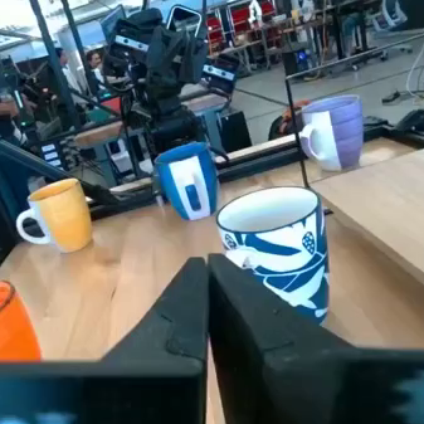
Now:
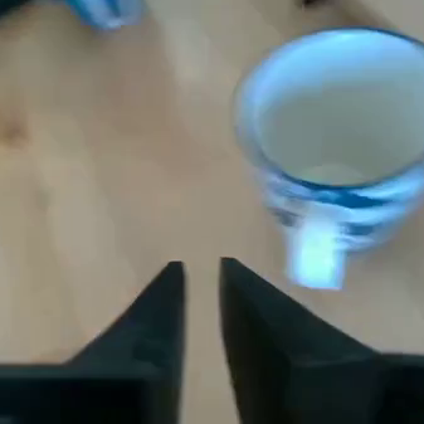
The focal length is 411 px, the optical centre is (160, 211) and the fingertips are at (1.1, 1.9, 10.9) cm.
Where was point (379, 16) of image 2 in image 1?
[352, 221]
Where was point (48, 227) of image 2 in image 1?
[109, 305]
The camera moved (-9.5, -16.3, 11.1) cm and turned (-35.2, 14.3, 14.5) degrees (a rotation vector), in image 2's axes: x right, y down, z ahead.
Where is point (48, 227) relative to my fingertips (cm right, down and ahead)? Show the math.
Same point in image 1: (109, 305)
Lens distortion: small
Corrected for the turn = (109, 305) rotated by (35.2, -14.3, -14.5) degrees = (-14, 68)
Disparity in y = 68 - 227 = -159 px
Pixels from centre = 68 - 211 = -143 px
Depth = (focal length · move down - pixels from centre · move ahead) / disparity = (411 · (-16.3) - (-143) · 11.1) / (-159) = (-6699.3 - (-1587.3)) / (-159) = -5112 / (-159) = 32.2 cm
Right of the camera = (x - centre x) · depth / focal length = (48 - 160) · 32.2 / 411 = -8.8 cm
Down from the camera = (y - centre y) · depth / focal length = (227 - 211) · 32.2 / 411 = 1.3 cm
From the fingertips = (right, down, depth) - fingertips = (-8.8, 1.3, 32.2) - (1.1, 1.9, 10.9) = (-9.9, -0.6, 21.3) cm
Between the fingers? no
